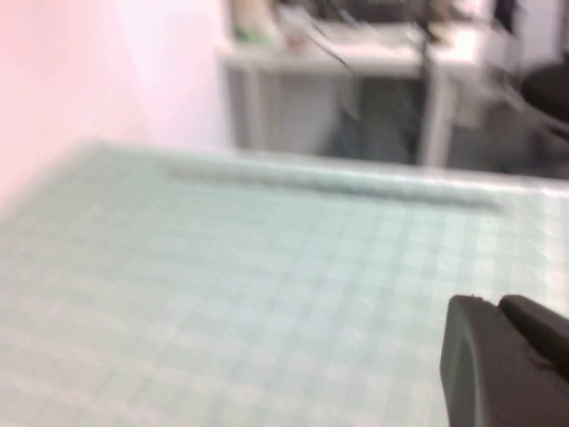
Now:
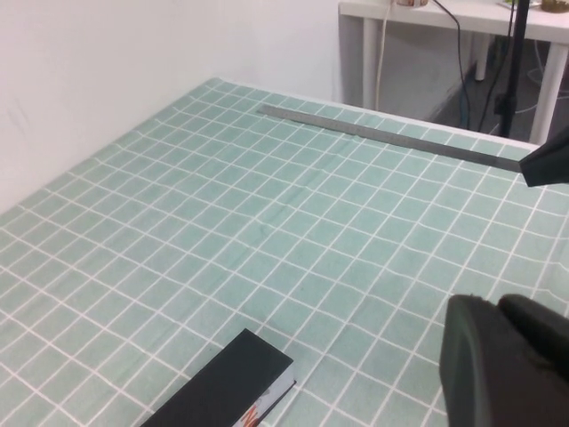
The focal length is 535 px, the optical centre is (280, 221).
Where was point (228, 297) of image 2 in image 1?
[160, 416]
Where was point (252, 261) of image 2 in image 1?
[180, 358]
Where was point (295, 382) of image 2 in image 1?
out of view
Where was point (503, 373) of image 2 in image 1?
on the gripper
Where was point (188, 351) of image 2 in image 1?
out of view
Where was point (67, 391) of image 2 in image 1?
out of view
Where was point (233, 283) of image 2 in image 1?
[162, 394]
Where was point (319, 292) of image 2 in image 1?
[276, 383]
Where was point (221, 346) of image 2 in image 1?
out of view
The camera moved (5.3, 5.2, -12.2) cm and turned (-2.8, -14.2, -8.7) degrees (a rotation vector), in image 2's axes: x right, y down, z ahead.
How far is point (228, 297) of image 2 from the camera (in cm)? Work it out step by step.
Same point in image 1: (160, 416)
Lens distortion: small
With the camera's turn undone = (160, 416) rotated by (2.8, 14.2, 8.7) degrees = (270, 372)
Shift in y = 372 - 297 = 75 px
Pixels from centre = 372 - 221 = 151 px
Depth = (focal length * move down - pixels from centre * move ahead) / shift = (535 * 5.2 - 151 * (-12.2)) / 75 = (2782 - (-1842.2)) / 75 = 4624.2 / 75 = 61.7 cm
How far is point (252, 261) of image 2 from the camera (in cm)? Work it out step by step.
Same point in image 1: (180, 358)
Lens distortion: small
With the camera's turn undone = (180, 358) rotated by (2.8, 14.2, 8.7) degrees = (297, 322)
Shift in y = 322 - 261 = 61 px
Pixels from centre = 322 - 221 = 101 px
Depth = (focal length * move down - pixels from centre * move ahead) / shift = (535 * 5.2 - 101 * (-12.2)) / 61 = (2782 - (-1232.2)) / 61 = 4014.2 / 61 = 65.8 cm
